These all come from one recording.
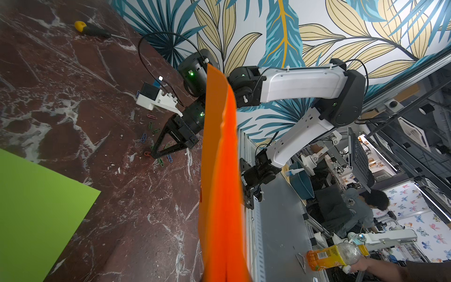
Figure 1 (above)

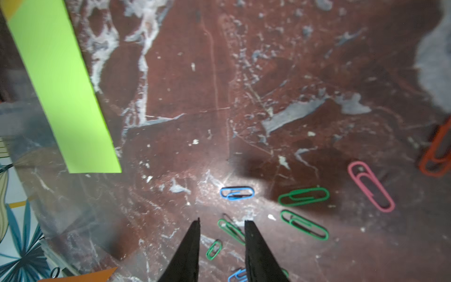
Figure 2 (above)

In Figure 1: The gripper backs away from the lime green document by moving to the right.
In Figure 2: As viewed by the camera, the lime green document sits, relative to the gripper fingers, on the left.
